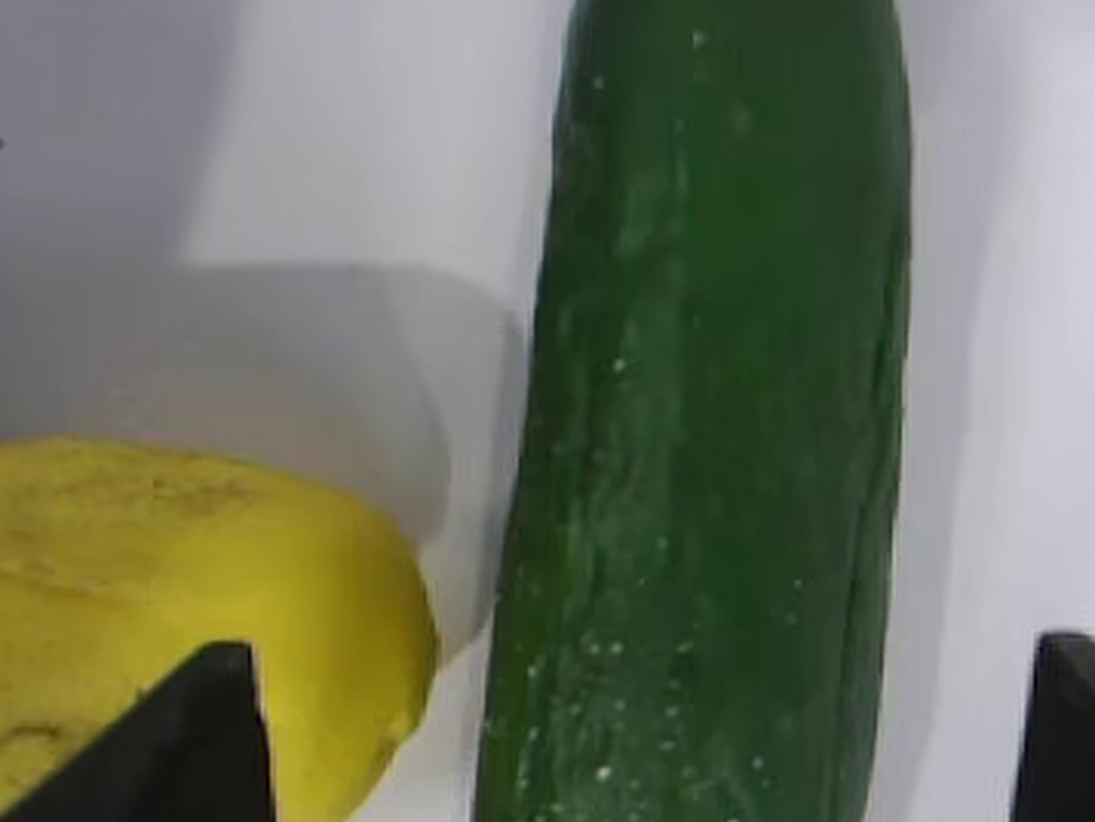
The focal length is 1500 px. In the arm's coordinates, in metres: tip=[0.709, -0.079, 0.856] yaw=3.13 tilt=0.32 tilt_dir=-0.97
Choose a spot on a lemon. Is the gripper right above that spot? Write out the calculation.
Lemon: at (124, 624)
Spot straight below the gripper: (683, 637)
Error right in the picture ≈ -0.058 m
Error up in the picture ≈ -0.001 m
Picture right, in the arm's axes = (cos(yaw), sin(yaw)) = (cos(3.13), sin(3.13)) = (-1.000, 0.012)
Picture up, in the arm's axes = (-sin(yaw), cos(yaw)) = (-0.012, -1.000)
Move = error right × picture right + error up × picture up = -0.058 × (-1.000, 0.012) + (-0.001) × (-0.012, -1.000) = (0.058, 0.000) m
Goal = tip + move = (0.709, -0.079) + (0.058, 0.000) = (0.767, -0.079) m
Distance to move = √(0.058² + 0.000²) = 0.058 m
Lined up (within 0.02 m)? 0.058 ≥ 0.02, so no
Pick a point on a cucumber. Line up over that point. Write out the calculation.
Cucumber: at (710, 510)
Spot straight below the gripper: (683, 637)
Error right in the picture ≈ 0.002 m
Error up in the picture ≈ 0.013 m
Picture right, in the arm's axes = (cos(yaw), sin(yaw)) = (cos(3.13), sin(3.13)) = (-1.000, 0.012)
Picture up, in the arm's axes = (-sin(yaw), cos(yaw)) = (-0.012, -1.000)
Move = error right × picture right + error up × picture up = 0.002 × (-1.000, 0.012) + 0.013 × (-0.012, -1.000) = (-0.002, -0.013) m
Goal = tip + move = (0.709, -0.079) + (-0.002, -0.013) = (0.707, -0.092) m
Distance to move = √((-0.002)² + (-0.013)²) = 0.013 m
Lined up to begin with (within 0.02 m)? 0.013 < 0.02, so yes
